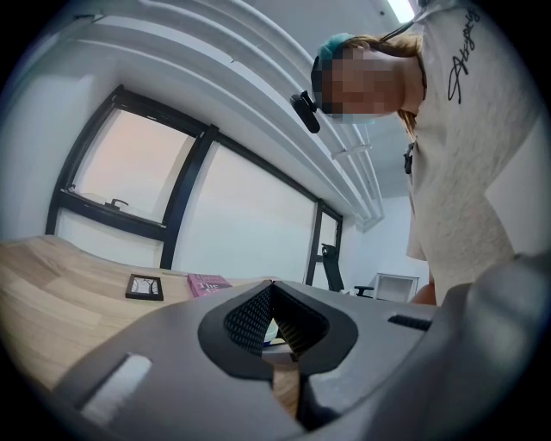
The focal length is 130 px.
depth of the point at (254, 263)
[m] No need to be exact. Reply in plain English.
Estimated at 1.2 m.
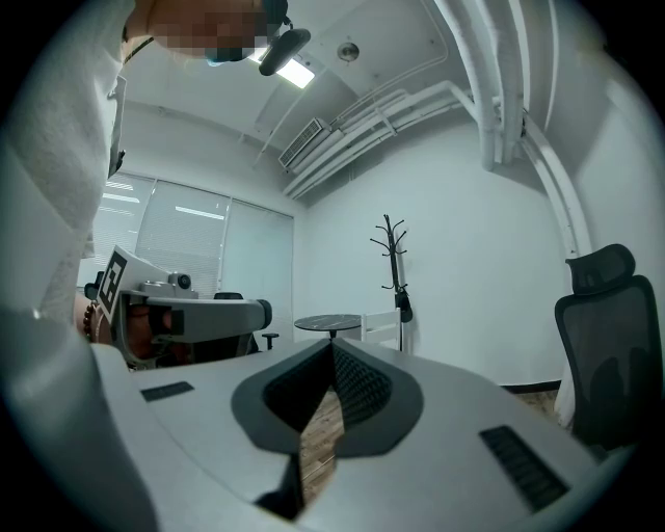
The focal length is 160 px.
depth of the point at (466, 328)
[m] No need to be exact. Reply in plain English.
Estimated at 1.0 m.
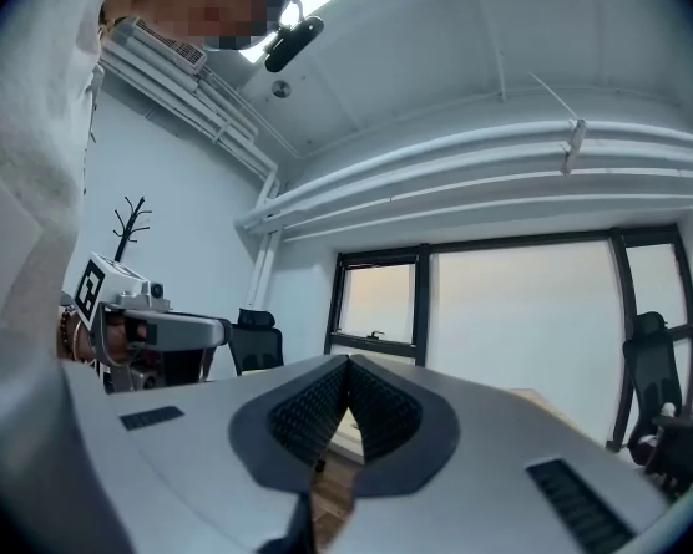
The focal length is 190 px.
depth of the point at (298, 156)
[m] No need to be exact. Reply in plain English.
Estimated at 2.2 m.
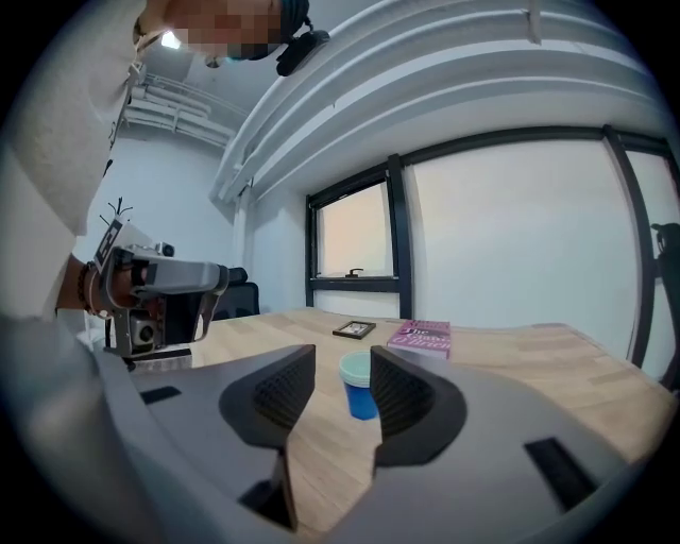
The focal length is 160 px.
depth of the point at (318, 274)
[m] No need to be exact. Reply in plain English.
Estimated at 1.5 m.
